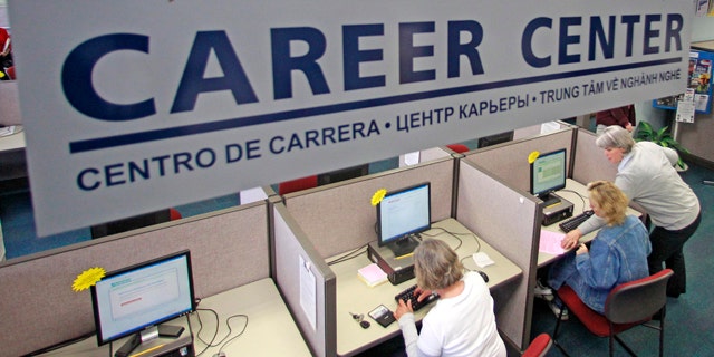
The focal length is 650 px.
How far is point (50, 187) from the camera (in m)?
1.24
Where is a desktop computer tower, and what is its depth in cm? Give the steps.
Pixel: (391, 263)
Opposite edges: (367, 245), (413, 277)
Size in the image = sqrt((413 - 367)**2 + (277 - 245)**2) = 56 px
True size ~ 28.2 cm
Distance from the camera = focal length * true size / size in the image = 650 * 28.2 / 56 = 327.3 cm
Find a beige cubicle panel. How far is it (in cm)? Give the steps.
Pixel: (504, 235)
Opposite edges: (475, 164), (527, 345)
Size in the image = sqrt((527 - 475)**2 + (345 - 164)**2) = 188 px
True size ~ 103.0 cm
Distance from the camera = focal length * true size / size in the image = 650 * 103.0 / 188 = 356.1 cm
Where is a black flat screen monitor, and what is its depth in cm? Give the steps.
Pixel: (143, 298)
Opposite edges: (95, 324), (190, 271)
Size in the image = sqrt((190 - 95)**2 + (324 - 271)**2) = 109 px
True size ~ 45.3 cm
Distance from the camera = focal length * true size / size in the image = 650 * 45.3 / 109 = 270.1 cm
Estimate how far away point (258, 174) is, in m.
1.36
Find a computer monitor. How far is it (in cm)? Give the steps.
Pixel: (404, 218)
Opposite edges: (389, 248), (421, 183)
Size in the image = sqrt((421 - 389)**2 + (248 - 183)**2) = 72 px
True size ~ 37.9 cm
Distance from the camera = focal length * true size / size in the image = 650 * 37.9 / 72 = 342.2 cm
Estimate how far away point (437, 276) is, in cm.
272.8
